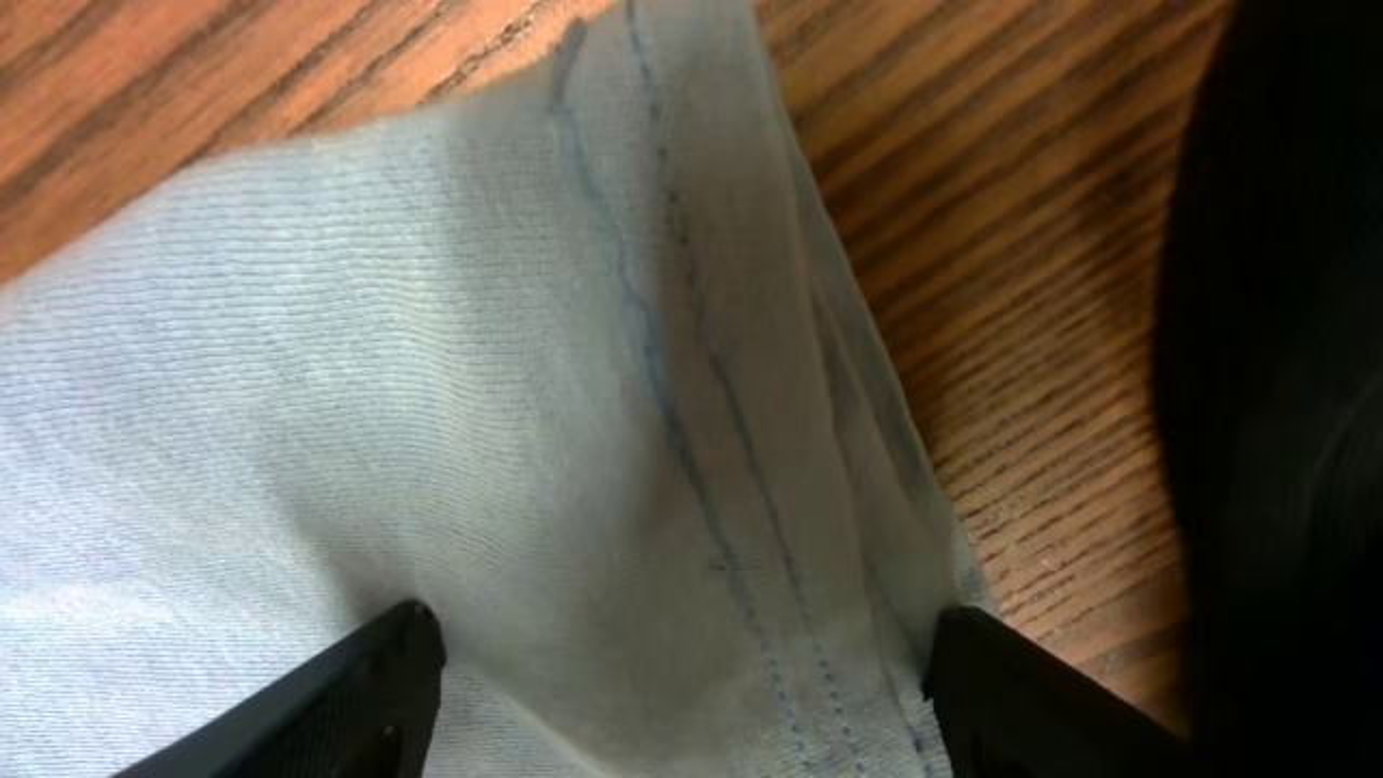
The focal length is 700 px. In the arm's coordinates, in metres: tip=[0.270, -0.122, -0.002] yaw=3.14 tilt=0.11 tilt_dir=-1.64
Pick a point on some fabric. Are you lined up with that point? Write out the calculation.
Fabric: at (454, 364)
Spot straight below the gripper: (683, 642)
Error right in the image: about -0.028 m
Error up in the image: about 0.039 m
Image right, in the arm's axes = (cos(yaw), sin(yaw)) = (cos(3.14), sin(3.14)) = (-1.000, 0.002)
Image up, in the arm's axes = (-sin(yaw), cos(yaw)) = (-0.002, -1.000)
Move = error right * image right + error up * image up = -0.028 * (-1.000, 0.002) + 0.039 * (-0.002, -1.000) = (0.028, -0.039) m
New position = tip + move = (0.270, -0.122) + (0.028, -0.039) = (0.298, -0.161) m
Length of the move = sqrt(0.028^2 + (-0.039)^2) = 0.048 m
Lined up (within 0.02 m)? 0.048 >= 0.02, so no
